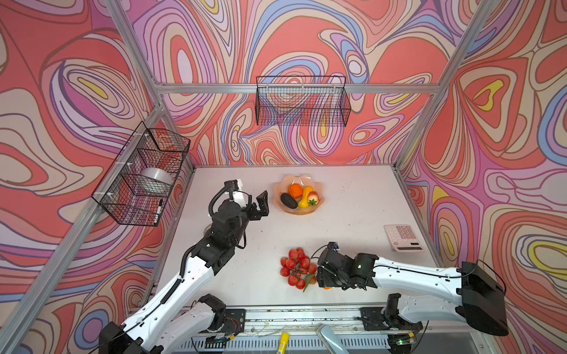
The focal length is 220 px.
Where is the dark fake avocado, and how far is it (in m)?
(290, 201), 1.030 m
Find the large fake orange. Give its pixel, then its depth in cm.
(296, 190), 105.1 cm
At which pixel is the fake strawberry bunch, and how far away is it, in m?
(299, 270), 0.828 m
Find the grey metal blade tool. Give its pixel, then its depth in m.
(325, 332), 0.683 m
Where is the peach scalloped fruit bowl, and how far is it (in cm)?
(279, 188), 109.4 cm
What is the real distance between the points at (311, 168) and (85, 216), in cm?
98.9
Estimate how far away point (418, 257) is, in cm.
88.3
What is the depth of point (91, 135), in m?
0.63
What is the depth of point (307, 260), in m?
0.83
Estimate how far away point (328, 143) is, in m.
1.18
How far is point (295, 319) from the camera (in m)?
0.76
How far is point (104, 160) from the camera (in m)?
0.67
